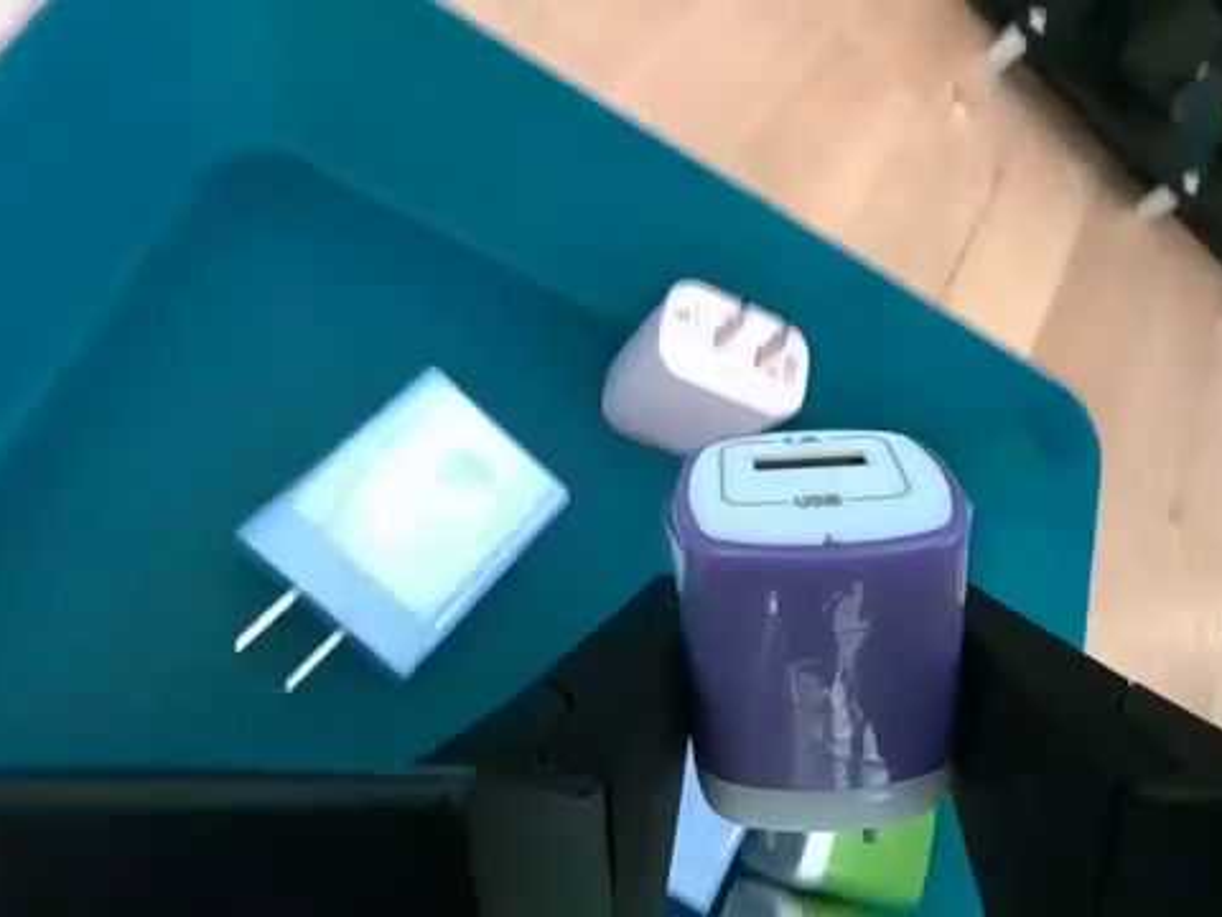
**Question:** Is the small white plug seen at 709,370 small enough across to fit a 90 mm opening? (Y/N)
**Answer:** Y

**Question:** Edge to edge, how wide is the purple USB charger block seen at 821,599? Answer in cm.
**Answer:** about 2.8 cm

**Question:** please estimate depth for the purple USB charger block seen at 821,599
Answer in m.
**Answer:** about 0.078 m

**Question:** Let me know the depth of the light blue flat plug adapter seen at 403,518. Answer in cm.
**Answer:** about 17.9 cm

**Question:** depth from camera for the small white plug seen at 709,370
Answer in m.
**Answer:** about 0.205 m

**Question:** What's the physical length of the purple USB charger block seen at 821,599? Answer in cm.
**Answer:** about 4.3 cm

